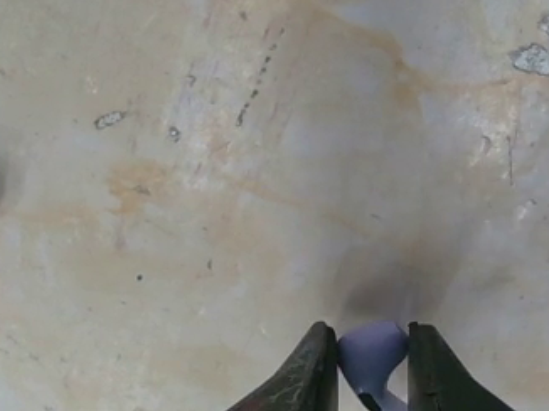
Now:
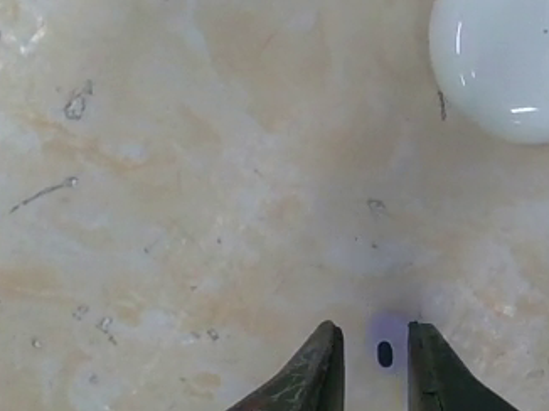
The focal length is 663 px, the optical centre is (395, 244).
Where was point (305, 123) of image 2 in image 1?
out of view
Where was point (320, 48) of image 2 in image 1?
out of view
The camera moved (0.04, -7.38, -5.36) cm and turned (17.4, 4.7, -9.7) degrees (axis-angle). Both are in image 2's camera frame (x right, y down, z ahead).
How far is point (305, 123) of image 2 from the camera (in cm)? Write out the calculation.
Match in image 1: out of view, so can't triangulate
Estimated depth ≈ 16.7 cm
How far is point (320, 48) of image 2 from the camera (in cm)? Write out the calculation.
Match in image 1: out of view, so can't triangulate
Estimated depth ≈ 16.4 cm
